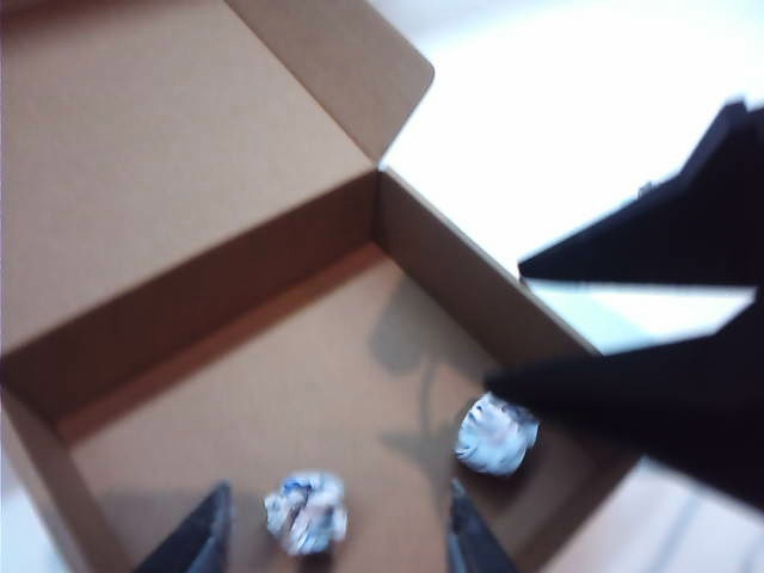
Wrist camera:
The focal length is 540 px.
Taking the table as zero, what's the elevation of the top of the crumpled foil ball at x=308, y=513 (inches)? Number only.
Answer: 0.8
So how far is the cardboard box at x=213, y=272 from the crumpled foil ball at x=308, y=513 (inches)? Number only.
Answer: 4.7
